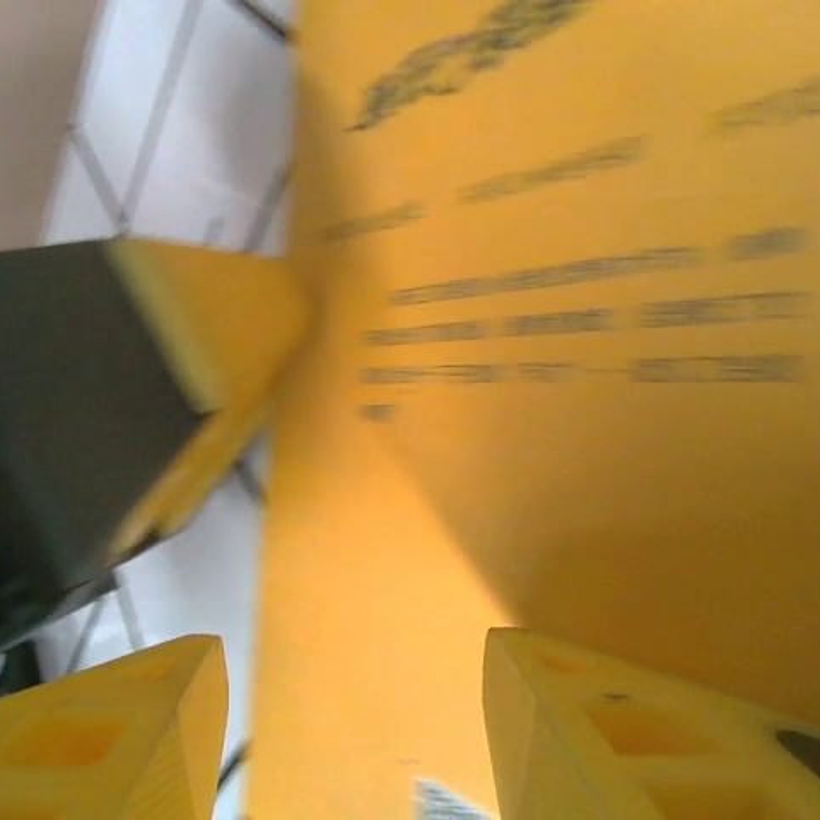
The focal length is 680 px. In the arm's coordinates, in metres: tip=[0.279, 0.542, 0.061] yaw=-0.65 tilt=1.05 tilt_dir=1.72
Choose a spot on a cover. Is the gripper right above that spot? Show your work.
Cover: at (614, 427)
Going straight down, the gripper lands at: (471, 648)
Offset right in the image: about 0.029 m
Offset up in the image: about 0.032 m
Image right, in the arm's axes = (cos(yaw), sin(yaw)) = (cos(-0.65), sin(-0.65)) = (0.796, -0.605)
Image up, in the arm's axes = (-sin(yaw), cos(yaw)) = (0.605, 0.796)
Move = offset right * image right + offset up * image up = 0.029 * (0.796, -0.605) + 0.032 * (0.605, 0.796) = (0.042, 0.008) m
Goal = tip + move = (0.279, 0.542) + (0.042, 0.008) = (0.321, 0.550) m
Distance to move = sqrt(0.042^2 + 0.008^2) = 0.043 m
Lined up (within 0.02 m)? 0.043 >= 0.02, so no
